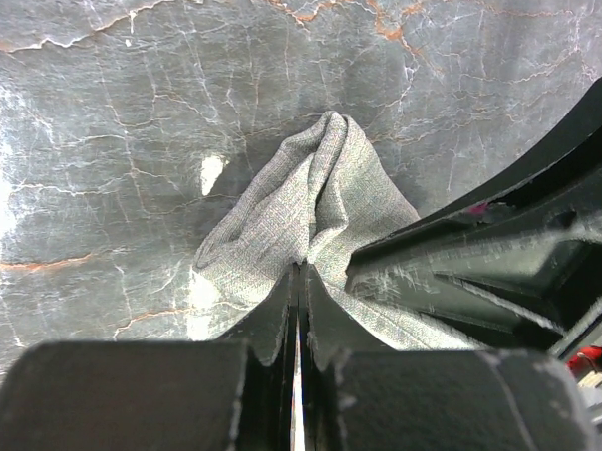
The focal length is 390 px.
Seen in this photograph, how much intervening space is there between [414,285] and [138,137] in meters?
0.119

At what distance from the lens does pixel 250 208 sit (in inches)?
6.49

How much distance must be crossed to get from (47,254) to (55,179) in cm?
2.8

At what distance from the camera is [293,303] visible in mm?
106

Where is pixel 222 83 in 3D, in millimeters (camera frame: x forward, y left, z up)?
(156, 31, 57)

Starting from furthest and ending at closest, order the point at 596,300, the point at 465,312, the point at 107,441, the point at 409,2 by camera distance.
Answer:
the point at 409,2
the point at 465,312
the point at 596,300
the point at 107,441

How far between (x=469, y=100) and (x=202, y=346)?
0.230 m

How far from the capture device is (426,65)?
0.200 meters

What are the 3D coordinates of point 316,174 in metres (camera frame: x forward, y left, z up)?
(0.161, -0.006, 0.021)

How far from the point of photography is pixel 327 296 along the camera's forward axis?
111 mm

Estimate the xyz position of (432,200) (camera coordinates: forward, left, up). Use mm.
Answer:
(228, -77, 15)

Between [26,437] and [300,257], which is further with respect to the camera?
[300,257]

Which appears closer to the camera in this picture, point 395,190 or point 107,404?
point 107,404

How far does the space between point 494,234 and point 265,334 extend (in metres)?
0.092

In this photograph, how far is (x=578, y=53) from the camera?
25.6cm

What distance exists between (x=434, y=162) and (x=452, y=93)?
0.128 ft

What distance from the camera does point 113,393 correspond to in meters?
0.032

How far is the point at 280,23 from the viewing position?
0.160 m

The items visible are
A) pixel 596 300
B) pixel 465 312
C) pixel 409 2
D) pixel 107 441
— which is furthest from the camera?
pixel 409 2

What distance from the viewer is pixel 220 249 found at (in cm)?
15.6

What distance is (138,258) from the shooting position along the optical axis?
159mm

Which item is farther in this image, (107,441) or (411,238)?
(411,238)

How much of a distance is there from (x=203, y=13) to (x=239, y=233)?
0.280ft
